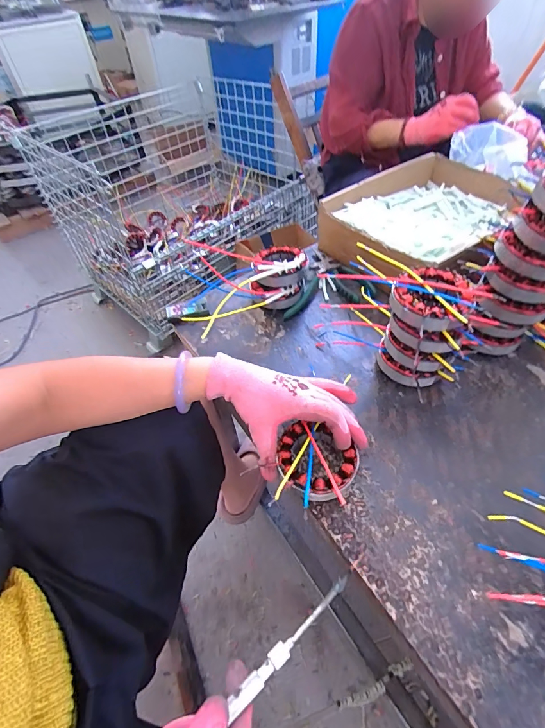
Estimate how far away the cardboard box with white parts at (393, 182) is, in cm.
65.0
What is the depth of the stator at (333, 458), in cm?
38.2
